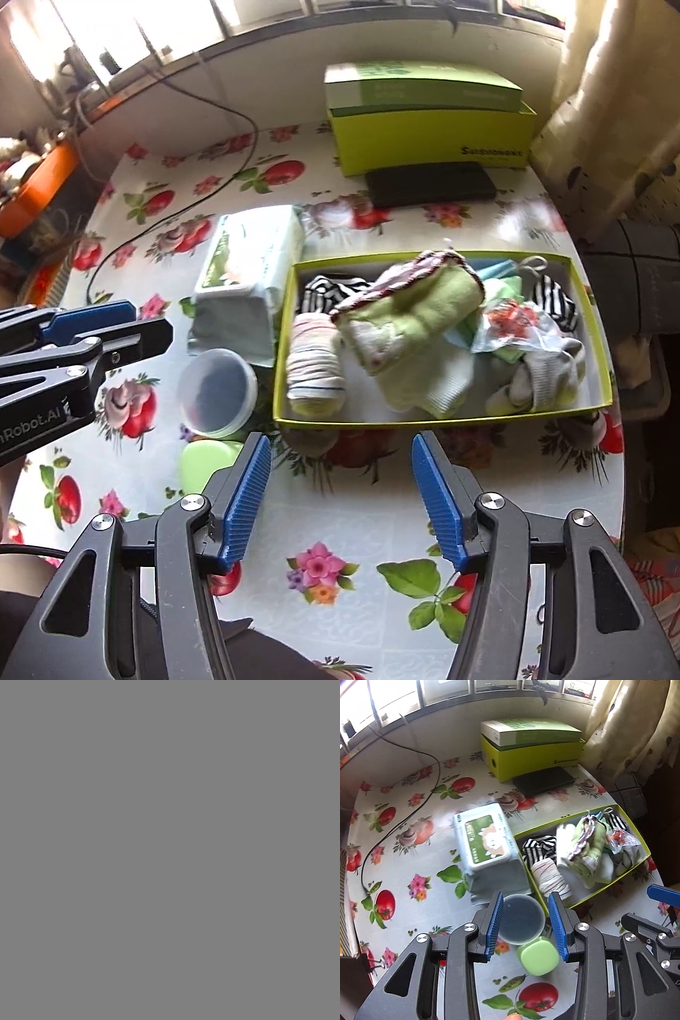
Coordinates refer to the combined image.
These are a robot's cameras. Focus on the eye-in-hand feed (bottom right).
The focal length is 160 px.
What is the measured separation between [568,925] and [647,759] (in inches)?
37.32

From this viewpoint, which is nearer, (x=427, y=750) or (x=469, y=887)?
(x=469, y=887)

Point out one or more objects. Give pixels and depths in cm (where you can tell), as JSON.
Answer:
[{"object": "round plastic tub", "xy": [522, 920], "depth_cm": 20.1}, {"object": "rolled striped sock", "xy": [551, 878], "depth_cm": 23.6}, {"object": "green towel", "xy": [590, 847], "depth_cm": 22.6}, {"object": "black wallet", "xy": [543, 780], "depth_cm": 38.7}, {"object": "curtain", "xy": [635, 727]}, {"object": "green soap case", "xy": [538, 955], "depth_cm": 17.4}]

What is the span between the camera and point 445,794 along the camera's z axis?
0.384 metres

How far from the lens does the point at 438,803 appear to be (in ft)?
1.212

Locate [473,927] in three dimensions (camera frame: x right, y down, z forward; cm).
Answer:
(-2.1, 4.2, 8.0)

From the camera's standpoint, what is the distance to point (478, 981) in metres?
0.201

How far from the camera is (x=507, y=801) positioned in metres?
0.364

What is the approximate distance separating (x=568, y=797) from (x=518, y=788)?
0.127m

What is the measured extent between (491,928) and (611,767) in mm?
605

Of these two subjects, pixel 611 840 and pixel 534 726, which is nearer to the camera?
pixel 611 840

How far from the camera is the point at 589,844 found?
0.227 metres

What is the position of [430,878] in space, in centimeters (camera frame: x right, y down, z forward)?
(-15.6, 5.3, 28.5)

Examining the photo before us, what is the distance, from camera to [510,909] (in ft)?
0.674

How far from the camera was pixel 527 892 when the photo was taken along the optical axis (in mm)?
244

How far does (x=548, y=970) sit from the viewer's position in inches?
6.41

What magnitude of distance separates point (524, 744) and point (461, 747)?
0.232 m

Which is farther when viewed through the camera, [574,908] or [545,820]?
[545,820]
